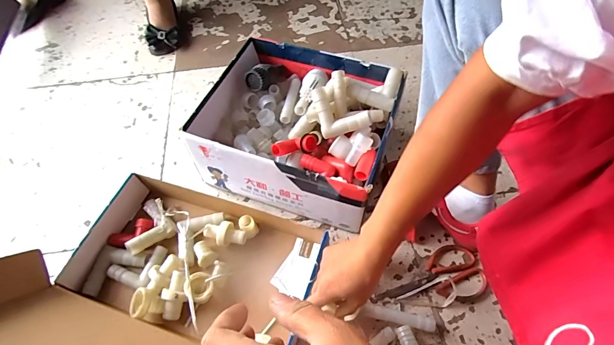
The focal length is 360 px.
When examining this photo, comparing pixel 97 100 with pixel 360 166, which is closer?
pixel 360 166

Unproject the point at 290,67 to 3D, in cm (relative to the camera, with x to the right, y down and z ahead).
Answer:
(-3.8, -23.9, 81.0)

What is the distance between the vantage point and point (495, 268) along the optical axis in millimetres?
454

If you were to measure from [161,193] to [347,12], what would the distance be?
0.791 meters

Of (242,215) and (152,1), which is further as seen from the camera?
(152,1)

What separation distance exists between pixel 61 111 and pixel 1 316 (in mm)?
612

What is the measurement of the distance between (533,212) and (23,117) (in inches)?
45.02

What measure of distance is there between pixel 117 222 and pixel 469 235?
0.665 metres

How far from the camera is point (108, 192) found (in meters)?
0.784

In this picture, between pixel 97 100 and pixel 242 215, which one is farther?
pixel 97 100

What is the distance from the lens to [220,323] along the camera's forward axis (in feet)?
0.671

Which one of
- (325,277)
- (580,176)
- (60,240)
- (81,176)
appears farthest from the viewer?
(81,176)

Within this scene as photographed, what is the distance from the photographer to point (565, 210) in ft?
1.289

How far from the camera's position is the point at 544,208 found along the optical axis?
412 mm

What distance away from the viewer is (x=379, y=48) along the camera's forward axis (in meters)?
1.018

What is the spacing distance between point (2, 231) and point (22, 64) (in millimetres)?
562

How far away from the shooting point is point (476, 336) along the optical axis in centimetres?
60.0

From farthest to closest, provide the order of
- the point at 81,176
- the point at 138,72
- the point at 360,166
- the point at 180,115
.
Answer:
the point at 138,72, the point at 180,115, the point at 81,176, the point at 360,166

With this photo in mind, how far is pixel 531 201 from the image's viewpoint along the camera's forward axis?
1.406 feet

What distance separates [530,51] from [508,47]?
18mm

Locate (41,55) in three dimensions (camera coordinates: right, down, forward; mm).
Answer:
(-798, -351, 1068)

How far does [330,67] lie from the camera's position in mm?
776

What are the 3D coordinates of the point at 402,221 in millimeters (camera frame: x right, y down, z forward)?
(110, 57, 410)
